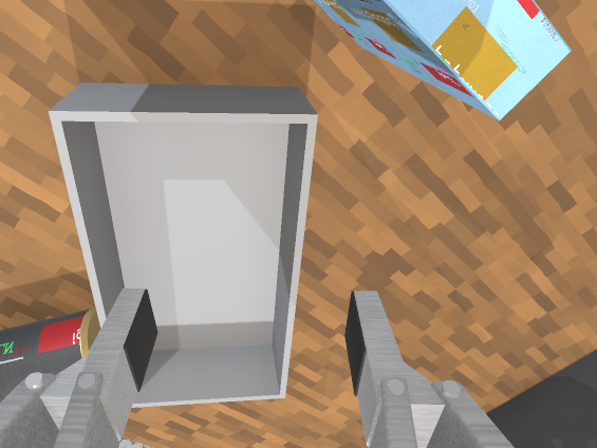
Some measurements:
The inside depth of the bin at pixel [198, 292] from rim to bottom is 7 cm.
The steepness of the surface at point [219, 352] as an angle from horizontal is 88°.
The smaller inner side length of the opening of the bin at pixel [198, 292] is 15 cm.
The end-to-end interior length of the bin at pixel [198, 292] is 28 cm.
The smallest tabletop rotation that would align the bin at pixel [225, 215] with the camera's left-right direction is 85°.
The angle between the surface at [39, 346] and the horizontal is 62°.
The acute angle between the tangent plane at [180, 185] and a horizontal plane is 0°.
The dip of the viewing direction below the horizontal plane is 57°.
